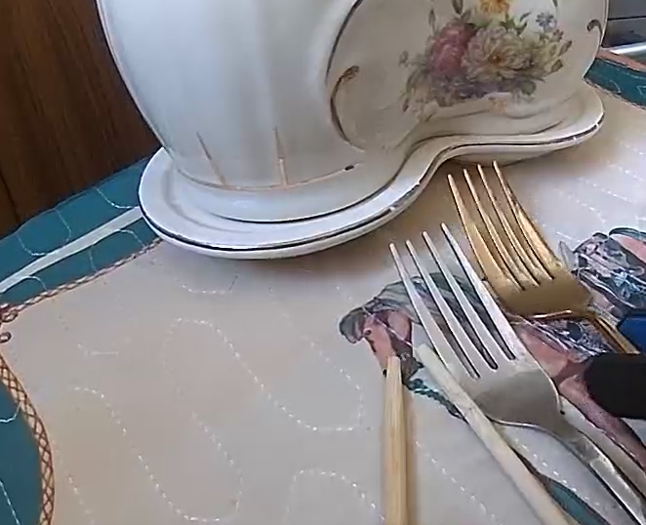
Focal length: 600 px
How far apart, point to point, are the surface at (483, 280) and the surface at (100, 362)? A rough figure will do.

approx 12 centimeters

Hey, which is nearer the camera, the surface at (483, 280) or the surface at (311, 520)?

It looks like the surface at (311, 520) is nearer.

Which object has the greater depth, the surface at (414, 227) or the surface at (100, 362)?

It would be the surface at (414, 227).

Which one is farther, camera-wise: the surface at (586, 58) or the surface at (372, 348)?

The surface at (586, 58), it's more distant.

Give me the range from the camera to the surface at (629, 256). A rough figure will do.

About 19 centimeters.

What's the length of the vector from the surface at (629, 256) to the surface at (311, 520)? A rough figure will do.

Close to 14 centimeters.

